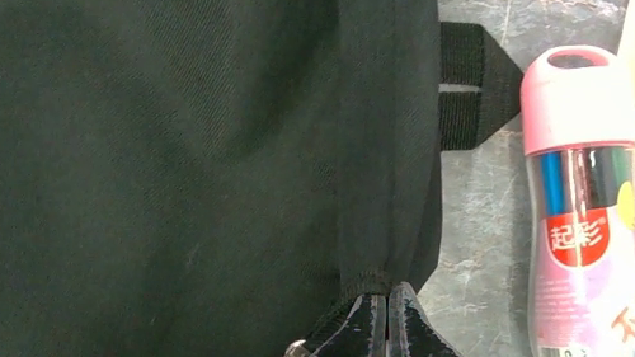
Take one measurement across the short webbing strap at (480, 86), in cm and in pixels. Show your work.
True size ≈ 4.8 cm
Edges: (480, 143), (482, 26)
Size in the image = √((482 - 480)² + (143 - 26)²) = 117 px
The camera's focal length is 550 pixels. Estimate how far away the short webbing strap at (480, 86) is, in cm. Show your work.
Depth = focal length × true size / size in the image = 550 × 4.8 / 117 = 22.6 cm
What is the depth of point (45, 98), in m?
0.19
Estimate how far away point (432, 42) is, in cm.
18.8
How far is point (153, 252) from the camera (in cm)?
20.2
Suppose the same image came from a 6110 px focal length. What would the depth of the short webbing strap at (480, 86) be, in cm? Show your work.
Depth = focal length × true size / size in the image = 6110 × 4.8 / 117 = 250.7 cm
